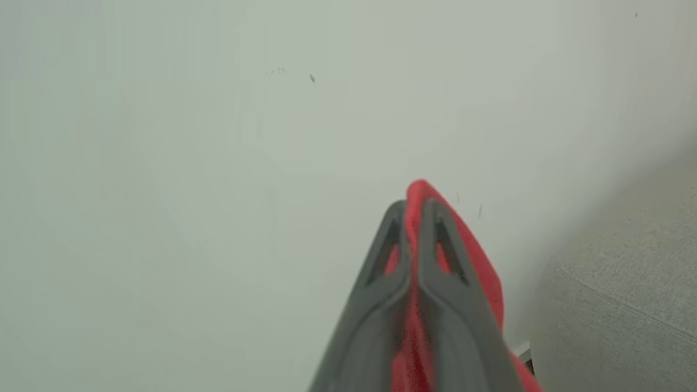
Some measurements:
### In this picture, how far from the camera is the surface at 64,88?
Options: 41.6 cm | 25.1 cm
41.6 cm

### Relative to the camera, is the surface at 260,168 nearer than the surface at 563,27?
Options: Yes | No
Yes

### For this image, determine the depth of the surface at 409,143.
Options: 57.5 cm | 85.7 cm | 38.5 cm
57.5 cm

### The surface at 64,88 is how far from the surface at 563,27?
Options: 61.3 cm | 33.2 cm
61.3 cm

